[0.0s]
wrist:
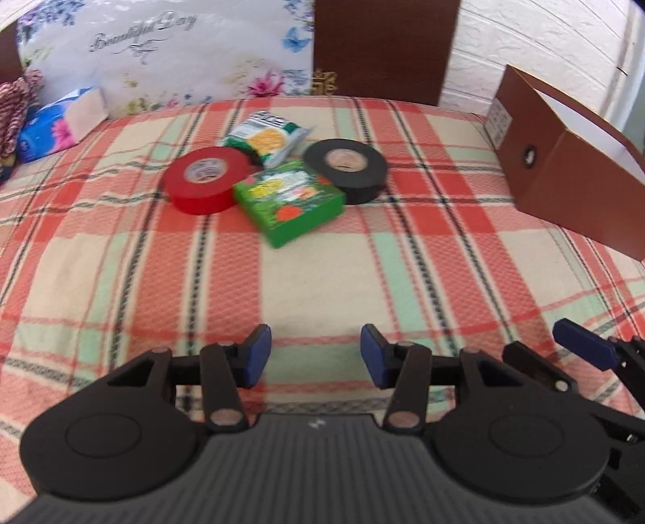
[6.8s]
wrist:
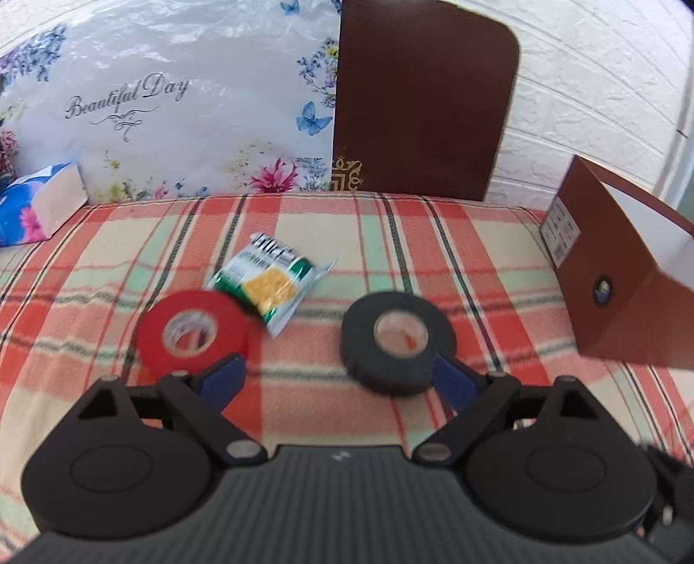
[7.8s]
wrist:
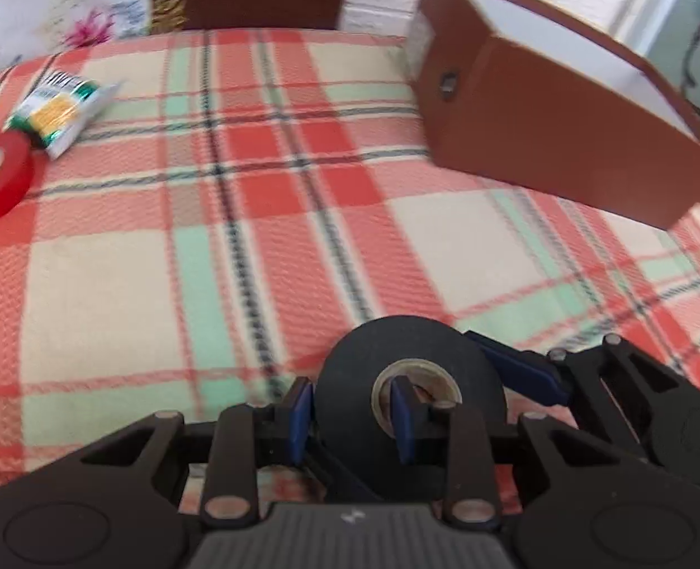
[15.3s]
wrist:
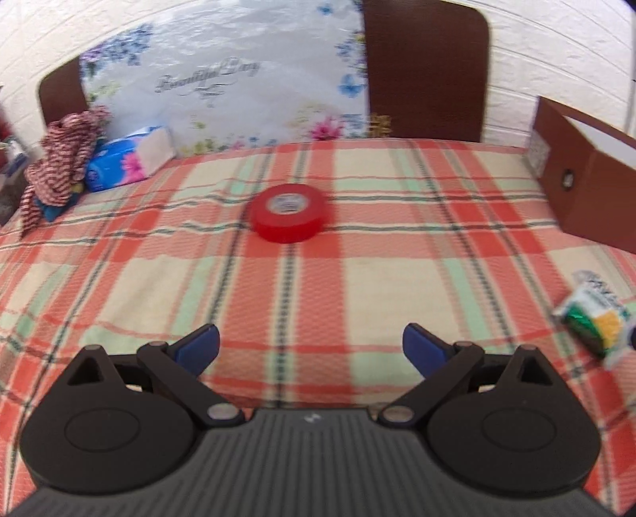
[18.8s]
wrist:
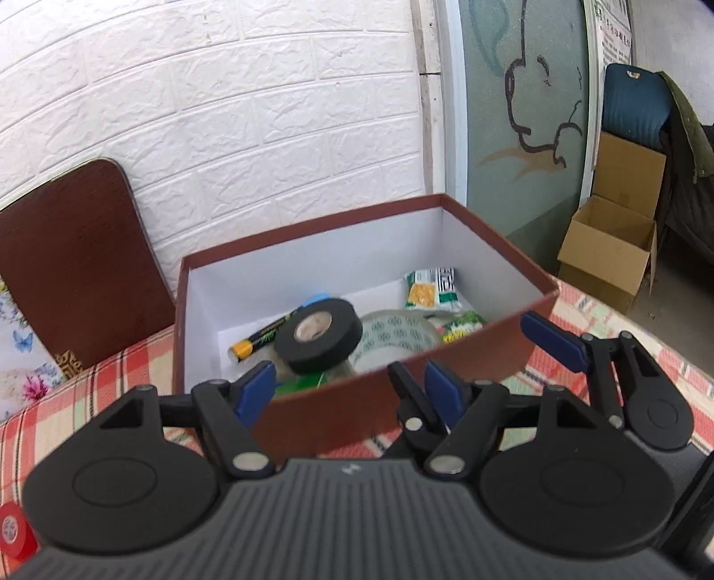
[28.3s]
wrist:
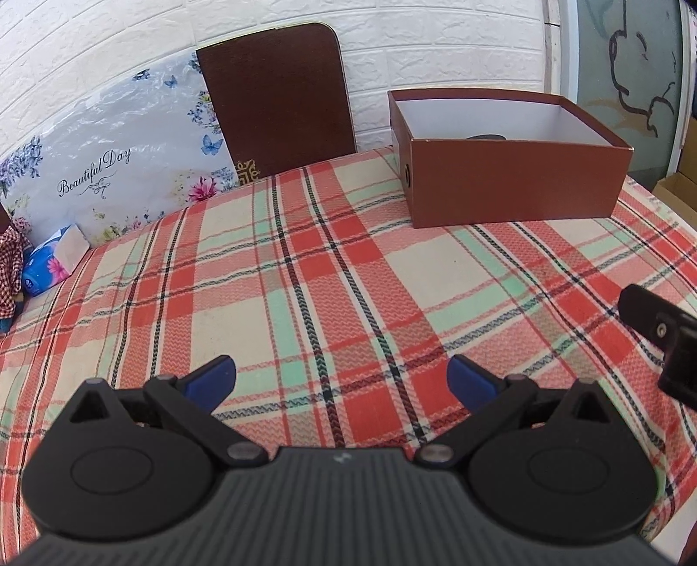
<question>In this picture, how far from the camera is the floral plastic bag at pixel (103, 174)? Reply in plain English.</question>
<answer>The distance between the lens and the floral plastic bag at pixel (103, 174) is 42.1 cm.</answer>
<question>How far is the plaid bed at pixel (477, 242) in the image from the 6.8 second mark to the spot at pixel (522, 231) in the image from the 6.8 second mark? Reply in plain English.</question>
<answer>From the plaid bed at pixel (477, 242) in the image from the 6.8 second mark to the spot at pixel (522, 231) in the image from the 6.8 second mark it is 7.9 cm.</answer>
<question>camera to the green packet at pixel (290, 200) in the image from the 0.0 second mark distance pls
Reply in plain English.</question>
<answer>The camera is separated from the green packet at pixel (290, 200) in the image from the 0.0 second mark by 20.6 cm.</answer>
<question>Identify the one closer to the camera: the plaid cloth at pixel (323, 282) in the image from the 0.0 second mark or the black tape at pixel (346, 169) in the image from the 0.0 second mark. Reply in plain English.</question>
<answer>The nearer to the camera, of the plaid cloth at pixel (323, 282) in the image from the 0.0 second mark and the black tape at pixel (346, 169) in the image from the 0.0 second mark, is the plaid cloth.</answer>
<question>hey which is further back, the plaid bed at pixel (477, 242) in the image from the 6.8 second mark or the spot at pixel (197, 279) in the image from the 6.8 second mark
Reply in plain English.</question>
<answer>Out of the plaid bed at pixel (477, 242) in the image from the 6.8 second mark and the spot at pixel (197, 279) in the image from the 6.8 second mark, the one further from the camera is the plaid bed at pixel (477, 242) in the image from the 6.8 second mark.</answer>
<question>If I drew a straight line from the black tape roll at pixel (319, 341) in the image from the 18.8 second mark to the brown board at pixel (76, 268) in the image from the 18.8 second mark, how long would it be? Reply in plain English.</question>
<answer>distance from the black tape roll at pixel (319, 341) in the image from the 18.8 second mark to the brown board at pixel (76, 268) in the image from the 18.8 second mark is roughly 31.2 cm</answer>
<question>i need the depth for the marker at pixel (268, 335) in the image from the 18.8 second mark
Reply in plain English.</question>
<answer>The camera sees the marker at pixel (268, 335) in the image from the 18.8 second mark at a depth of 30.5 cm.</answer>
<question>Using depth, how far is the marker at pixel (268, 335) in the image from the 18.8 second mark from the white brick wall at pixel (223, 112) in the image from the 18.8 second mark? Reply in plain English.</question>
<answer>Measured in 3D, the distance from the marker at pixel (268, 335) in the image from the 18.8 second mark to the white brick wall at pixel (223, 112) in the image from the 18.8 second mark is 28.3 cm.</answer>
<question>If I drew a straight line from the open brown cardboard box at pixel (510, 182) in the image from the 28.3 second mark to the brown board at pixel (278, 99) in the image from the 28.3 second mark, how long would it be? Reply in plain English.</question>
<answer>The direct distance between the open brown cardboard box at pixel (510, 182) in the image from the 28.3 second mark and the brown board at pixel (278, 99) in the image from the 28.3 second mark works out to 36.0 cm.</answer>
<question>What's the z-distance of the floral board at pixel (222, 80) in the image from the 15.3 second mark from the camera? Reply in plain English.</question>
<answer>The distance from the camera to the floral board at pixel (222, 80) in the image from the 15.3 second mark is 37.8 cm.</answer>
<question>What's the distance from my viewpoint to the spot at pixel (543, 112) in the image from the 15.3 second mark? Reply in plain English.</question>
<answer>The depth at the spot at pixel (543, 112) in the image from the 15.3 second mark is 26.9 cm.</answer>
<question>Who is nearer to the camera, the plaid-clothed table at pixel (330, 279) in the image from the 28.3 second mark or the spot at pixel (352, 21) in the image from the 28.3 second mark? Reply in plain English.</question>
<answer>Between the plaid-clothed table at pixel (330, 279) in the image from the 28.3 second mark and the spot at pixel (352, 21) in the image from the 28.3 second mark, the one closer to the camera is the plaid-clothed table at pixel (330, 279) in the image from the 28.3 second mark.</answer>
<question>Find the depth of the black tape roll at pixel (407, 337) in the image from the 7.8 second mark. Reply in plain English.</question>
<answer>The camera is separated from the black tape roll at pixel (407, 337) in the image from the 7.8 second mark by 16.0 cm.</answer>
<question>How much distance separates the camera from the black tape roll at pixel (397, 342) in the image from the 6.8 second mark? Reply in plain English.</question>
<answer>The distance between the lens and the black tape roll at pixel (397, 342) in the image from the 6.8 second mark is 20.6 cm.</answer>
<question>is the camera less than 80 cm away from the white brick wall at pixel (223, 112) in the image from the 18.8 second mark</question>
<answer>Yes</answer>
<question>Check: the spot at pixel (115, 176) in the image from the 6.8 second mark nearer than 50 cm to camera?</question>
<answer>Yes</answer>
